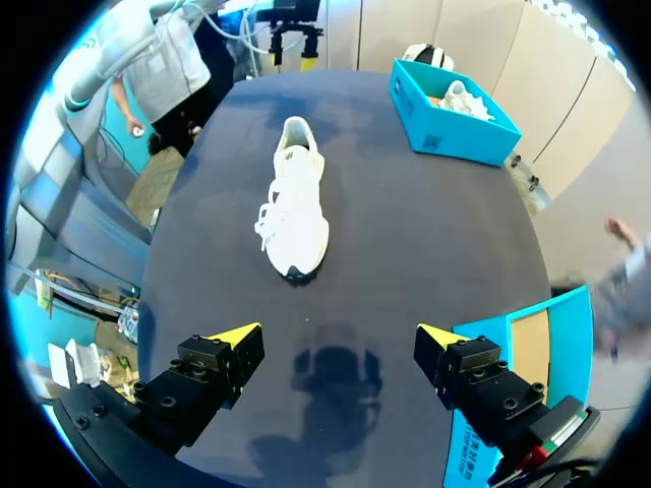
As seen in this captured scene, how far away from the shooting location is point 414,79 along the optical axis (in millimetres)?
550

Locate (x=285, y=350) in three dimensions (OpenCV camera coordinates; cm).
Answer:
(-8.6, 15.7, 30.3)

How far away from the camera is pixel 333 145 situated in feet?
1.543

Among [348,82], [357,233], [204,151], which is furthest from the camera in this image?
[348,82]

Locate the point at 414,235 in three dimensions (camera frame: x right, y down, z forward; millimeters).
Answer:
(138, -27, 381)

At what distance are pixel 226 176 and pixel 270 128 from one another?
192 mm

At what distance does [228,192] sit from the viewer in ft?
1.369

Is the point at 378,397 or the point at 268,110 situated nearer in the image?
the point at 378,397

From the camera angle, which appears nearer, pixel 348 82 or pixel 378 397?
pixel 378 397

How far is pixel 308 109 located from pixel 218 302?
0.574 m

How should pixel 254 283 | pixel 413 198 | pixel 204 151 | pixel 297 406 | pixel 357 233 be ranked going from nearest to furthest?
pixel 297 406 < pixel 254 283 < pixel 357 233 < pixel 413 198 < pixel 204 151

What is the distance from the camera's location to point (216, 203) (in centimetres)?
40.6

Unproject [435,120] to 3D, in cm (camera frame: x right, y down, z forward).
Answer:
(21.0, -28.4, 37.3)

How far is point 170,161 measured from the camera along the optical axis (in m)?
1.551

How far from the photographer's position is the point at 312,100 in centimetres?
56.7

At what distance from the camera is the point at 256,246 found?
1.211 ft

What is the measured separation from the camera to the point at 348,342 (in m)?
0.310

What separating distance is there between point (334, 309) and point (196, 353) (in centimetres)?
27.7

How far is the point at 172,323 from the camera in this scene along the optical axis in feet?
0.999

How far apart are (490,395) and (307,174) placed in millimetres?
340

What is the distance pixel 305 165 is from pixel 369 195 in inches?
5.90

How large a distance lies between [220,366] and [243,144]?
1.871 feet
